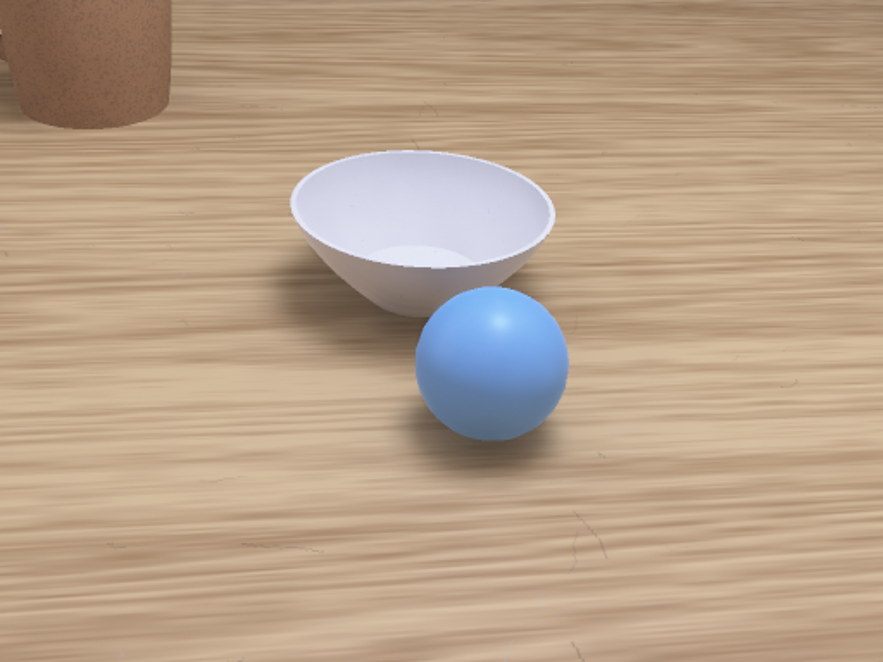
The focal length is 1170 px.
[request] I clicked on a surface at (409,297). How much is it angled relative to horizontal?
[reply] 50°
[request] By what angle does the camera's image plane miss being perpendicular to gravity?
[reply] 58°
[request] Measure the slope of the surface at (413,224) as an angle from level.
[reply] 47°
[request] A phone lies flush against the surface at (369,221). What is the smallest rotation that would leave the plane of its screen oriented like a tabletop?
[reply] 49°
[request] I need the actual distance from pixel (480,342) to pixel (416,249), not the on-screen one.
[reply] 4.5 inches
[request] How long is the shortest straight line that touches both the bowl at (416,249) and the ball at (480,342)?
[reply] 0.6 inches
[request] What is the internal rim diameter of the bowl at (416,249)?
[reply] 3.3 inches
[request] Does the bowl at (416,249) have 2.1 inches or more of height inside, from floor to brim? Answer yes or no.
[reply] no
